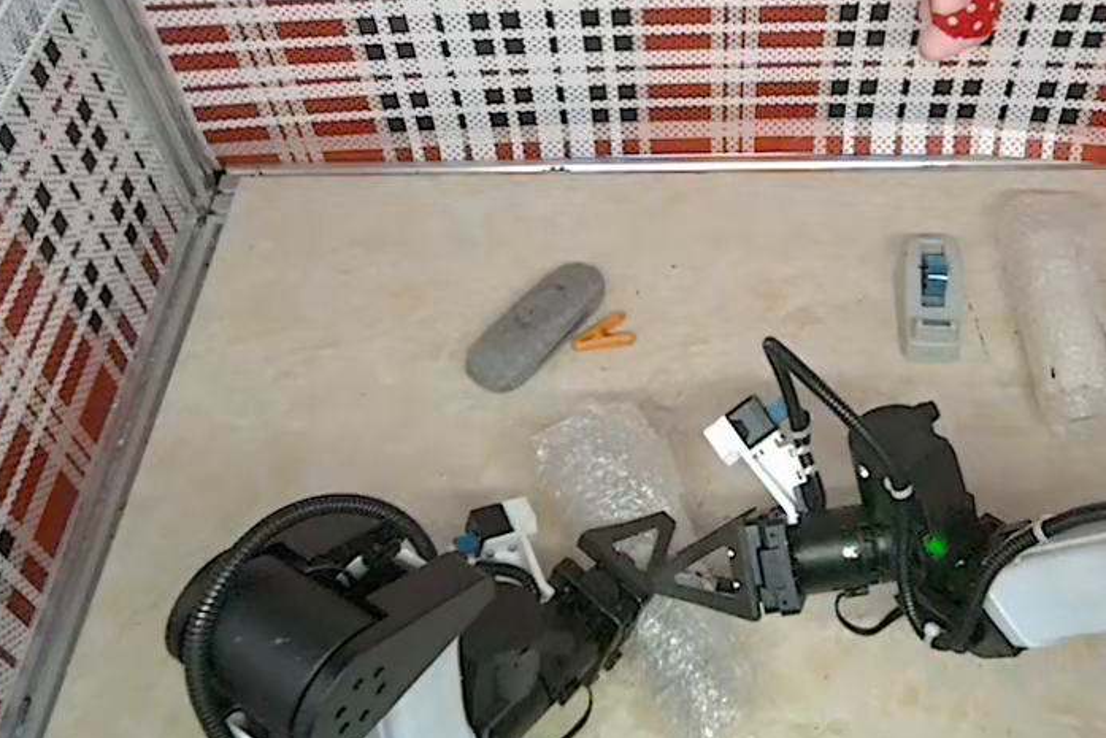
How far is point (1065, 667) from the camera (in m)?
0.894
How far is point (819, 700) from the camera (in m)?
0.887
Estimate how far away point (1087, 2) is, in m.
1.136
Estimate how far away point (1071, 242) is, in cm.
109.1
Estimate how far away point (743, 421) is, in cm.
82.1
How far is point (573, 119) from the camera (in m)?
1.258
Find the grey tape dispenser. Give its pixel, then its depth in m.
(932, 269), 1.081 m
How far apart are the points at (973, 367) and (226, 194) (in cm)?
80.7
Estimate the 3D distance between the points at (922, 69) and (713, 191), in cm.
25.5
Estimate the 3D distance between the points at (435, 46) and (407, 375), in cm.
34.0
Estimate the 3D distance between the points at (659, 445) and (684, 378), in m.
0.134
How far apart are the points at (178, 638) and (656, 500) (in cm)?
42.2
